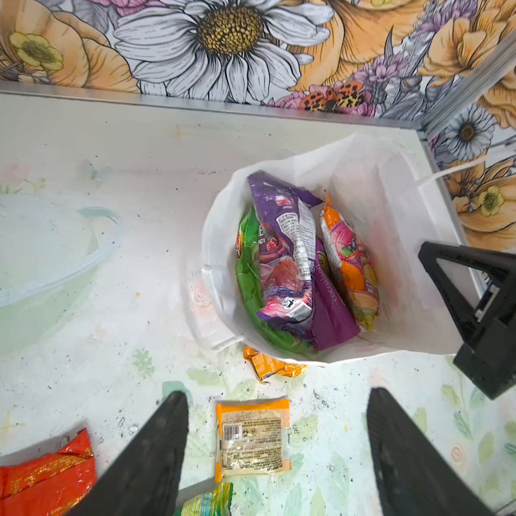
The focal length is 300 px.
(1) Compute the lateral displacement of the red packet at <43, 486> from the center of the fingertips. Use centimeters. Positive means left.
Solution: 23.1
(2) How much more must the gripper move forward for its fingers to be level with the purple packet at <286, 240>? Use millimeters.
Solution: 182
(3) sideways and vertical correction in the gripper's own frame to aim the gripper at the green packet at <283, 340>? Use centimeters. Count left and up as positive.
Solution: (-0.6, -12.1)
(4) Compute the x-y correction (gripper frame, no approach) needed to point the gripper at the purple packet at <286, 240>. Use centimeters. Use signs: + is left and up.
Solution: (-0.9, -3.9)
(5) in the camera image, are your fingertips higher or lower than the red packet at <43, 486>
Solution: Higher.
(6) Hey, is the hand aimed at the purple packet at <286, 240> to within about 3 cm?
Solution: No.
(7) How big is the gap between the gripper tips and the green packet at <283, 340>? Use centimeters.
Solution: 19.4
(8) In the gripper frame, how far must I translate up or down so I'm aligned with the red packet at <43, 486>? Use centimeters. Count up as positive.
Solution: -25.4
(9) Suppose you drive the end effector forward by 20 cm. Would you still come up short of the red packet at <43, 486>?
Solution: No.
